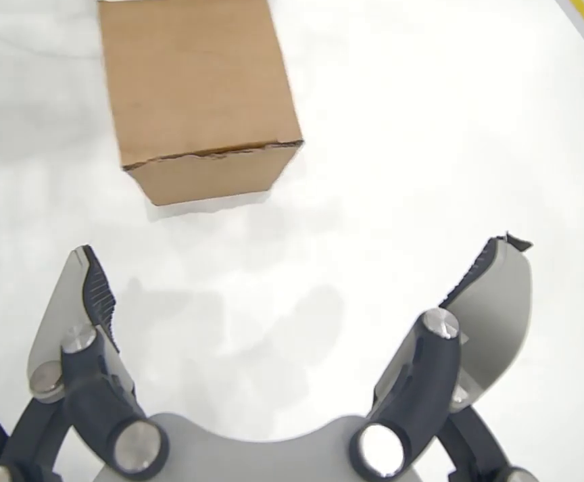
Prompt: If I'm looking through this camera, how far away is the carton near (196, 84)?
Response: 137 millimetres

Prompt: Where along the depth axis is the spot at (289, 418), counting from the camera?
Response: 218 millimetres

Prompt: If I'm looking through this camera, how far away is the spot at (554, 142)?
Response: 297 millimetres

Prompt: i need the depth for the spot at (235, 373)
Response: 212 millimetres

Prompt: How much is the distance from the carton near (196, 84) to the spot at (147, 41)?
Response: 29 millimetres

